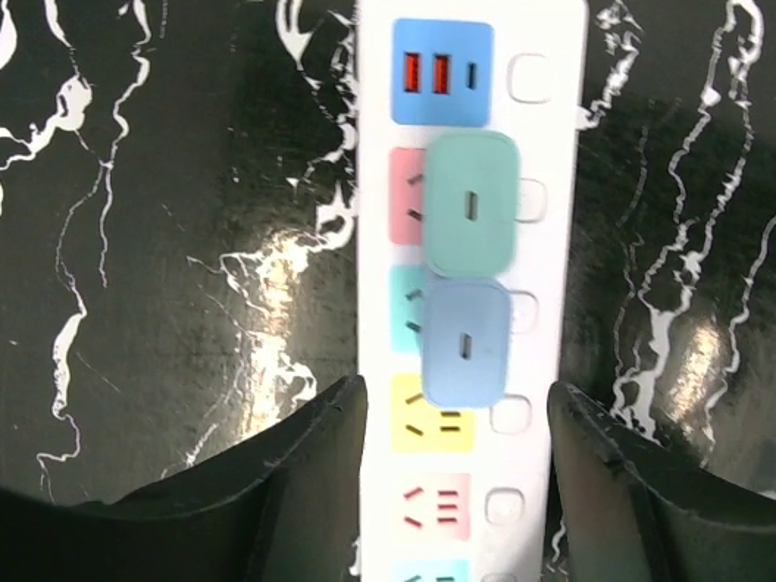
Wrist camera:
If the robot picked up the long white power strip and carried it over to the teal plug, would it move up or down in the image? down
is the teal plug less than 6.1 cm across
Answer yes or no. yes
